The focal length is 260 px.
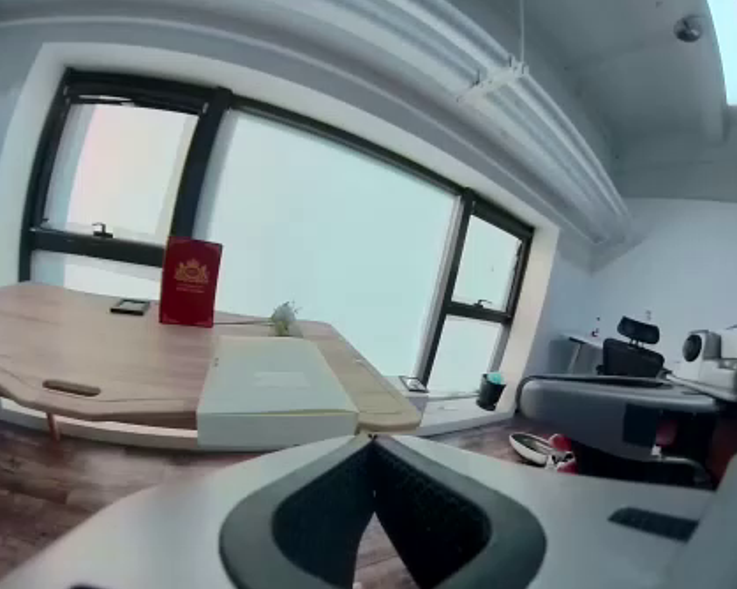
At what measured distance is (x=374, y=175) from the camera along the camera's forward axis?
1.567 metres

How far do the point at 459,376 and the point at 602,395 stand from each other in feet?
7.436

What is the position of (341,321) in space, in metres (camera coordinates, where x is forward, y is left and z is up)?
(1.644, 0.171, -0.170)

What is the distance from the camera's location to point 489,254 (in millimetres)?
2066

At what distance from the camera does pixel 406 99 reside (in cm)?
122.7

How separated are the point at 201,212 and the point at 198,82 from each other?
2.153ft

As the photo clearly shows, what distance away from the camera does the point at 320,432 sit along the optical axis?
0.372 meters

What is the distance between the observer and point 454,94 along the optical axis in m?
1.133

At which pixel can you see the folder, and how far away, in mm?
[270,383], 417 mm

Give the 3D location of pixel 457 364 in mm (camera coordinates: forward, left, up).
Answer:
(2118, -747, -583)

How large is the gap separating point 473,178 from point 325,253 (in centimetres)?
108.7

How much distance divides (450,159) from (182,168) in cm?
142.4

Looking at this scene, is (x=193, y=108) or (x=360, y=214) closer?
(x=193, y=108)

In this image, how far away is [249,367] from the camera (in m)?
0.454

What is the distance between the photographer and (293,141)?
4.373 ft

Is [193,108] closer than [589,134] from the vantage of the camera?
Yes

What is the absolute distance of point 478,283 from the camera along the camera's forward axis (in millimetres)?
2065

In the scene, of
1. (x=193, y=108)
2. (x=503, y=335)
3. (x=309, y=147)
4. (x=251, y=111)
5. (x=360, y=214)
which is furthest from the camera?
(x=503, y=335)
